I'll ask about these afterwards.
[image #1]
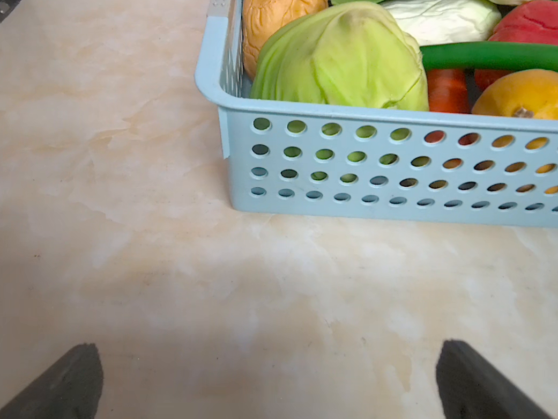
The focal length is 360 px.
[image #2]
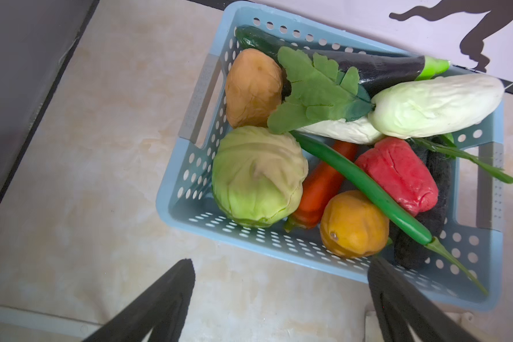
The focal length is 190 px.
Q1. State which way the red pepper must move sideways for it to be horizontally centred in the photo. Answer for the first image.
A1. left

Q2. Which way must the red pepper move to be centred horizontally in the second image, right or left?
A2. left

